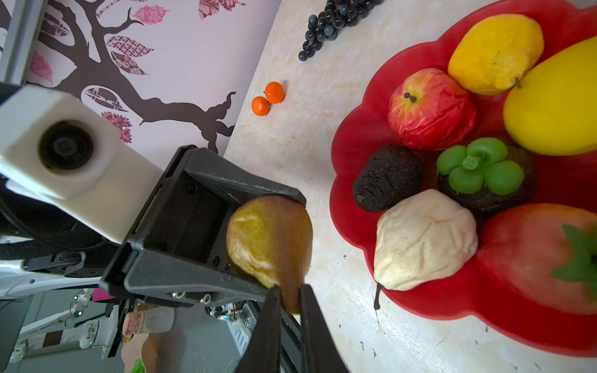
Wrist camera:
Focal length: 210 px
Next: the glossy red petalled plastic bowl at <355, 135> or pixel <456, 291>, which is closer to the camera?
pixel <456, 291>
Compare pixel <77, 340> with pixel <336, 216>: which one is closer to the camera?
pixel <336, 216>
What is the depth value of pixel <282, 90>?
468 mm
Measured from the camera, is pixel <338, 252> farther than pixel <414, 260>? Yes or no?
yes
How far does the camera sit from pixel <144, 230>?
126 mm
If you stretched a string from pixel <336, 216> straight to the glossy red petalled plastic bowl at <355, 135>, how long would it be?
100 mm
